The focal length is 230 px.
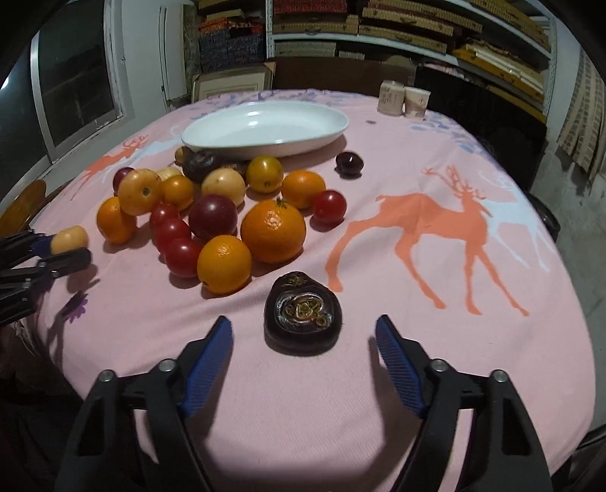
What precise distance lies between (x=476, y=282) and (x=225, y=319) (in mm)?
187

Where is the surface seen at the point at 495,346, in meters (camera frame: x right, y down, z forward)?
(0.133, 0.062, 0.113)

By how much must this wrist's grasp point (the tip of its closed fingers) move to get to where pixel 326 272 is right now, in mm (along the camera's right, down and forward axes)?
(13, -27, 27)

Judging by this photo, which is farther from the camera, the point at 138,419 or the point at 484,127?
the point at 484,127

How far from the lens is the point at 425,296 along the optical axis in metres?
0.147

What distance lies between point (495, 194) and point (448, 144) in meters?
0.163

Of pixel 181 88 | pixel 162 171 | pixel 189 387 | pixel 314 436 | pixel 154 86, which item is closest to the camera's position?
pixel 189 387

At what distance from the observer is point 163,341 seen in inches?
4.58

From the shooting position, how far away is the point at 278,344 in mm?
115

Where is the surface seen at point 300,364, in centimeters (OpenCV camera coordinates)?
(-0.2, 5.6, 11.4)

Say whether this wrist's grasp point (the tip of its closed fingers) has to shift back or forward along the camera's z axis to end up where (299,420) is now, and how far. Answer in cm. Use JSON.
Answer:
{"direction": "back", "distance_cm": 3.7}

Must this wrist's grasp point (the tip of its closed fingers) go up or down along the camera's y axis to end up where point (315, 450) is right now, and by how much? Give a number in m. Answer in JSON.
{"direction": "down", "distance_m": 0.052}

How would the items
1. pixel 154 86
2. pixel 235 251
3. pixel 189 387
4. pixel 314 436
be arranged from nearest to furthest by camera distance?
pixel 189 387
pixel 314 436
pixel 235 251
pixel 154 86

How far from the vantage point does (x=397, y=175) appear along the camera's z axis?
0.254 meters

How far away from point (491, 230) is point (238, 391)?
10.94 inches

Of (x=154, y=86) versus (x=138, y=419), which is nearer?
(x=138, y=419)

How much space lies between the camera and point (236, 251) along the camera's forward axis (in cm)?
13.6

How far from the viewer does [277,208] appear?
15.1cm

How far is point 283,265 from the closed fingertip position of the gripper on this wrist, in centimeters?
4.6

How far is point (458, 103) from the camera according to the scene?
1.897m

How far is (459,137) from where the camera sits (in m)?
0.392

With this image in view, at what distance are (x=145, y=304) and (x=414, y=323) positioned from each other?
18.2cm

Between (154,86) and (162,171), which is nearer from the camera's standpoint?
(162,171)

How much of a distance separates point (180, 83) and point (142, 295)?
6.068 ft

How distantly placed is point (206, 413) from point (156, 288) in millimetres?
98

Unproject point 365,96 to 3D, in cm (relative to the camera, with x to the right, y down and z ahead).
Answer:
(19.5, -51.7, 59.9)

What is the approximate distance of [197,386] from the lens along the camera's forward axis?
6.9 centimetres
